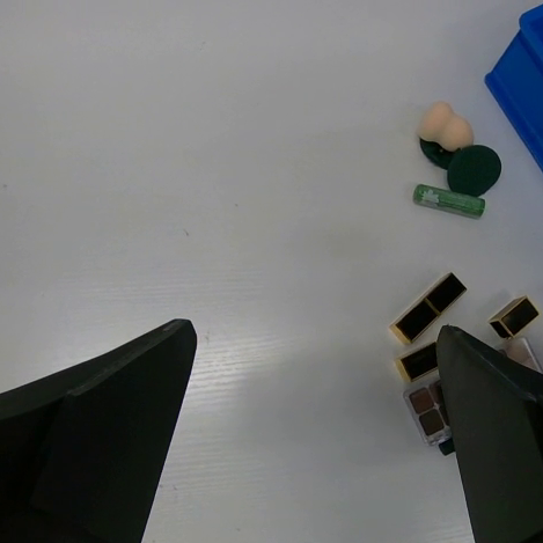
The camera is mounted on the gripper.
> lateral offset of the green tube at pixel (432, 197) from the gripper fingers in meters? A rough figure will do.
right by 0.10 m
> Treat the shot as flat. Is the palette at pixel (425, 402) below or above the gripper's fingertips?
below
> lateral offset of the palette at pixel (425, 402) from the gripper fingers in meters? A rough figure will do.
right by 0.09 m
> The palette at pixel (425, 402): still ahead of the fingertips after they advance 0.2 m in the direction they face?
no
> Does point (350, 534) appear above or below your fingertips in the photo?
below
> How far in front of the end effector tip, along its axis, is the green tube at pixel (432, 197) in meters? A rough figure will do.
0.26 m
